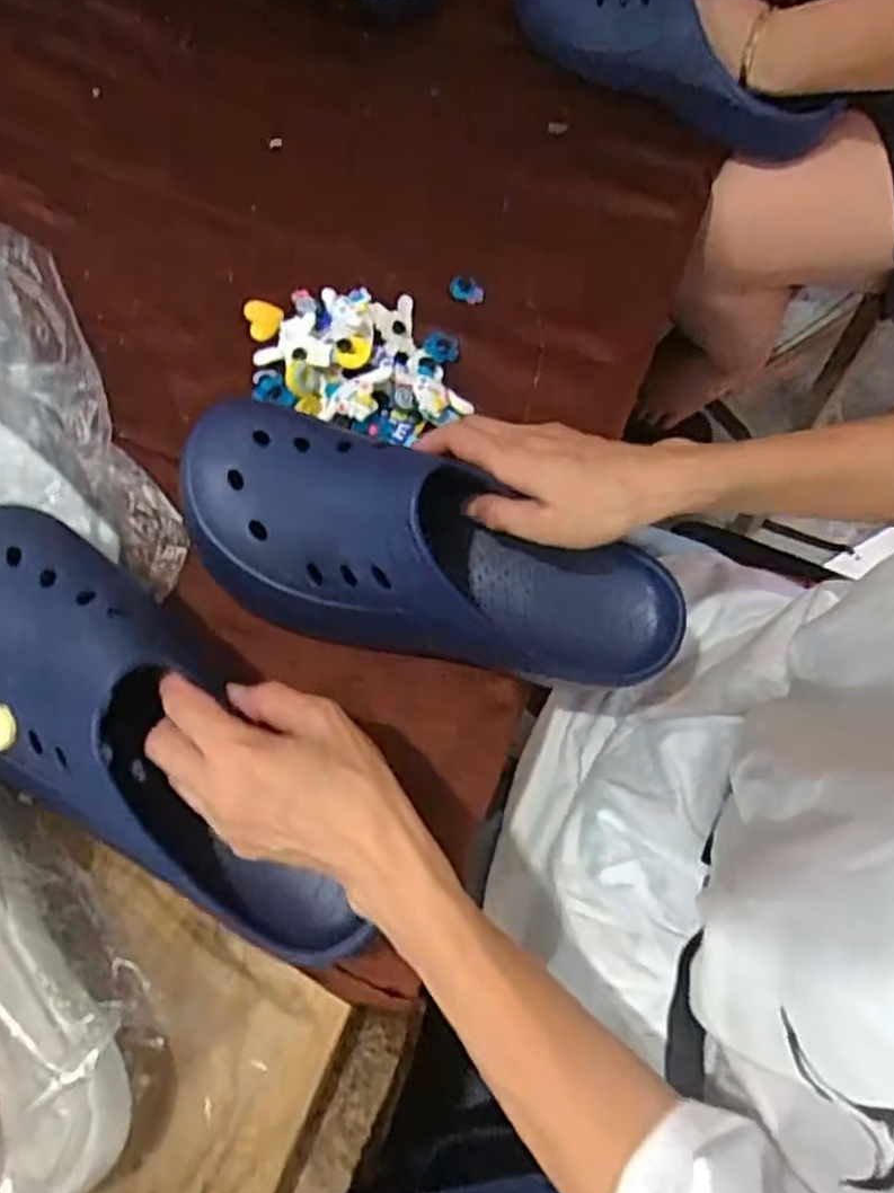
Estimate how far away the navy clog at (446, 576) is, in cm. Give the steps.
Opposite edges: (178, 485), (682, 645)
Real span ≈ 30.4 cm
Span in pixels = √((682 - 178)² + (645 - 485)²) = 529 px
Focal length ≈ 830 px
Distance = focal length · real span / span in pixels = 830 · 30.4 / 529 = 47.7 cm
